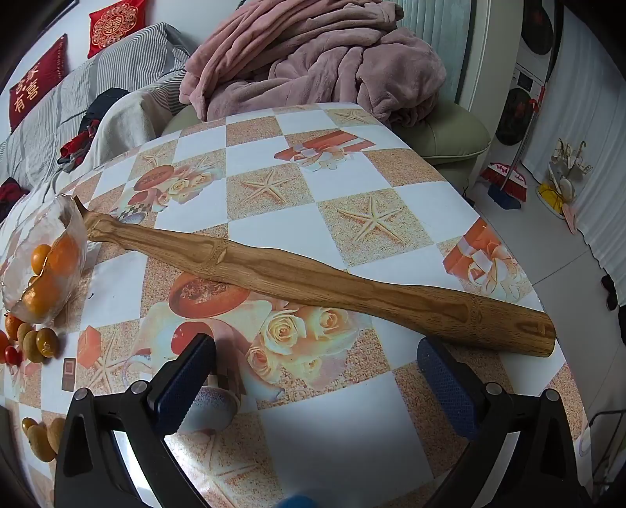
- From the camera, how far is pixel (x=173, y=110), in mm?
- 567 millimetres.
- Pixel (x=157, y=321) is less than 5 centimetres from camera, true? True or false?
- False.
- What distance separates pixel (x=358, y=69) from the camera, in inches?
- 13.8 inches.
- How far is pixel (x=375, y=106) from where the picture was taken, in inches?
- 14.6 inches.
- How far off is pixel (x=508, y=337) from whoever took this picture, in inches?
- 4.0 inches.
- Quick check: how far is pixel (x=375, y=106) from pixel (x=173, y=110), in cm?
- 64.8 centimetres.
